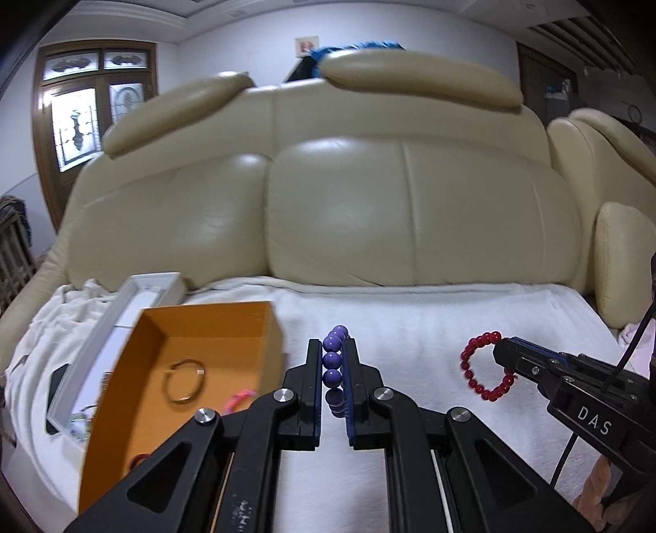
7in — is the spot at pixel (326, 368) closer than that to the camera? (Y/N)
Answer:
Y.
What's the range from the camera to the spot at pixel (471, 238)?
Answer:
The depth is 13.7in.
What margin of depth does the spot at pixel (277, 281) have over the spot at pixel (364, 371)?
Answer:
The gap is 12.5in.
Distance between the spot at pixel (452, 365) and the spot at pixel (277, 281) please
Answer:
The distance is about 11.5in.
What's the depth of the spot at pixel (488, 188) in this frame?
Answer:
Close to 13.5in.
